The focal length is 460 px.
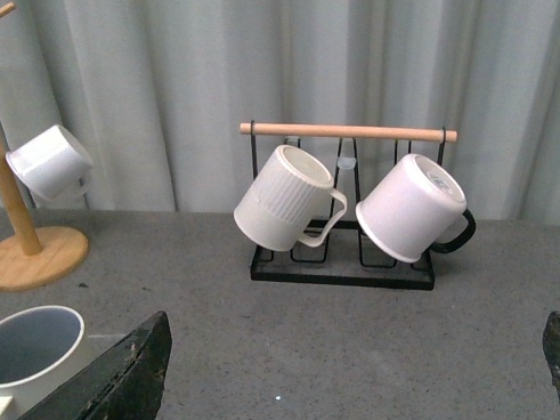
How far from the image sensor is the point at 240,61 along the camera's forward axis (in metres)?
0.595

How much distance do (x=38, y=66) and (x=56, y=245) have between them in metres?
0.241

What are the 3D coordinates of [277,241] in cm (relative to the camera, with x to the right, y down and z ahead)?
(-0.2, 3.5, 51.0)

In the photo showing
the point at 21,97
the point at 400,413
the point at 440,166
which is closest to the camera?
the point at 400,413

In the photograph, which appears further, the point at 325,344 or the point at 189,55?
the point at 189,55

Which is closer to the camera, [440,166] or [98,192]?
[440,166]

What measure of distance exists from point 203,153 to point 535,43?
46.7 centimetres

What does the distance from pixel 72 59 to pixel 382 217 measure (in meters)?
0.463

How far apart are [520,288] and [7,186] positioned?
62.9 centimetres

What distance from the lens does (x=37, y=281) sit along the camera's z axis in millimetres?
570

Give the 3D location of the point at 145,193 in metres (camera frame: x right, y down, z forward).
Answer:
(-0.206, -0.025, 0.714)

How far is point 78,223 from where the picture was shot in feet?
2.311

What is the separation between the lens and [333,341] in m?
0.468

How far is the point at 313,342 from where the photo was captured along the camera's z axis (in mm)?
468

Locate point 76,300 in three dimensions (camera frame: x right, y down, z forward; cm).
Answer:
(-23.8, 10.7, 54.7)

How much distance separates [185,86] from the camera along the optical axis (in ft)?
2.076

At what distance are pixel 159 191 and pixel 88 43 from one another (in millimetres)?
225

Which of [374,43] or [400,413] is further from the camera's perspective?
[374,43]

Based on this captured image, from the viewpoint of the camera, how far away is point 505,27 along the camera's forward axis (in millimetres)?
564

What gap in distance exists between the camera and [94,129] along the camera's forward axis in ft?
2.151

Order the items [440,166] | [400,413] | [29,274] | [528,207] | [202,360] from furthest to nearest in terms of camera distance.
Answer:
[528,207] > [29,274] > [440,166] > [202,360] > [400,413]

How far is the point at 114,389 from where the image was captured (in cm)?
7.6

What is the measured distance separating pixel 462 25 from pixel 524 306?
0.360 metres
